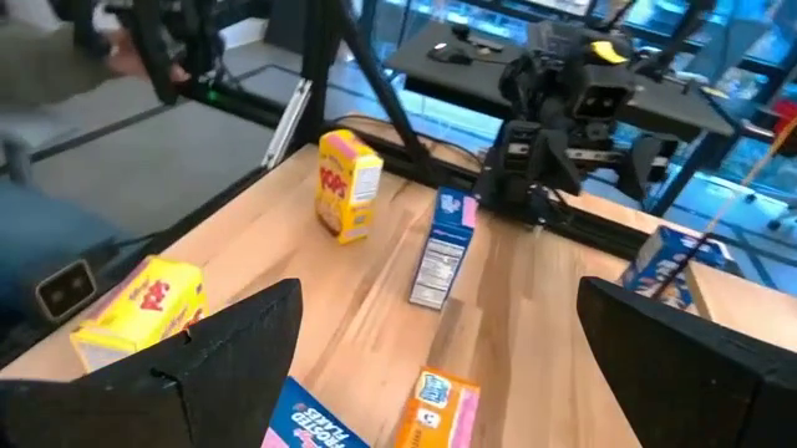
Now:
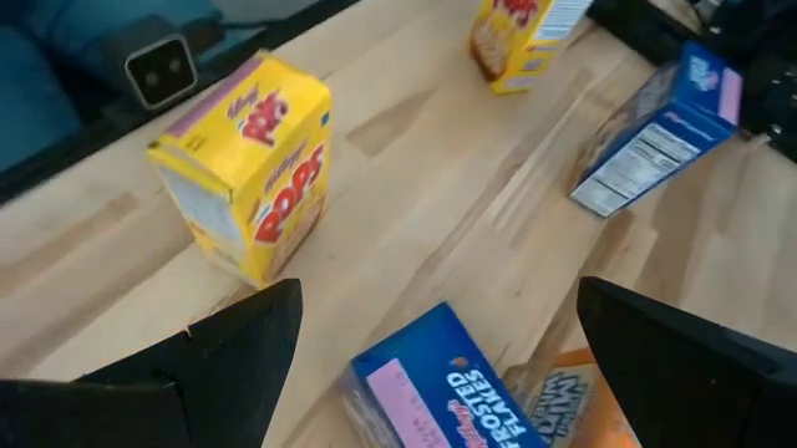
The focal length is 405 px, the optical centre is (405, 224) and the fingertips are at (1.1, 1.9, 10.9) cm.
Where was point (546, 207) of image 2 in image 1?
[394, 314]
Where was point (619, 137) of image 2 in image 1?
[422, 251]
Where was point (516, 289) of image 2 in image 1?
[382, 380]
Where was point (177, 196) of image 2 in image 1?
[91, 365]
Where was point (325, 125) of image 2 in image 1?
[200, 292]
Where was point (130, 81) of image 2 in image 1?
[38, 302]
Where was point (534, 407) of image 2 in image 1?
out of view
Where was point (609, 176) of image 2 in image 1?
[426, 279]
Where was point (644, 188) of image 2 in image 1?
[450, 280]
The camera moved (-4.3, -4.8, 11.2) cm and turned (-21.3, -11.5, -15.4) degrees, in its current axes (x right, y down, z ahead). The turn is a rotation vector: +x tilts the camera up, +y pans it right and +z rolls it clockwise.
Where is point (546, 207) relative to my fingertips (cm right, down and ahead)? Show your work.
In image 1: (394, 314)
Lens distortion: small
Corrected for the turn = (394, 314) rotated by (21.3, 11.5, 15.4) degrees = (472, 168)
Parallax in x = 472 − 546 = -74 px
Pixels from centre = 472 − 405 = 67 px
Depth = (focal length × move right − pixels from centre × move ahead) ÷ parallax = (405 × (-4.3) − 67 × 11.2) ÷ (-74) = (-1741.5 − 750.4) ÷ (-74) = -2491.9 ÷ (-74) = 33.7 cm
Right of the camera = (x − centre x) × depth ÷ focal length = (546 − 405) × 33.7 ÷ 405 = 11.7 cm
Down from the camera = (y − centre y) × depth ÷ focal length = (207 − 224) × 33.7 ÷ 405 = -1.4 cm
Offset = (right, down, depth) − fingertips = (11.7, -1.4, 33.7) − (1.1, 1.9, 10.9) = (10.6, -3.3, 22.8) cm
Between the fingers? no
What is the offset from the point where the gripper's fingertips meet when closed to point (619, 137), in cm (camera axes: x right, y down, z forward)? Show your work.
In image 1: (422, 251)
Lens distortion: small
Corrected for the turn = (422, 251) rotated by (21.3, 11.5, 15.4) degrees = (521, 112)
Parallax in x = 521 − 619 = -98 px
Pixels from centre = 521 − 405 = 116 px
Depth = (focal length × move right − pixels from centre × move ahead) ÷ parallax = (405 × (-4.3) − 116 × 11.2) ÷ (-98) = (-1741.5 − 1299.2) ÷ (-98) = -3040.7 ÷ (-98) = 31.0 cm
Right of the camera = (x − centre x) × depth ÷ focal length = (619 − 405) × 31.0 ÷ 405 = 16.4 cm
Down from the camera = (y − centre y) × depth ÷ focal length = (137 − 224) × 31.0 ÷ 405 = -6.7 cm
Offset = (right, down, depth) − fingertips = (16.4, -6.7, 31.0) − (1.1, 1.9, 10.9) = (15.3, -8.6, 20.1) cm
Between the fingers? no
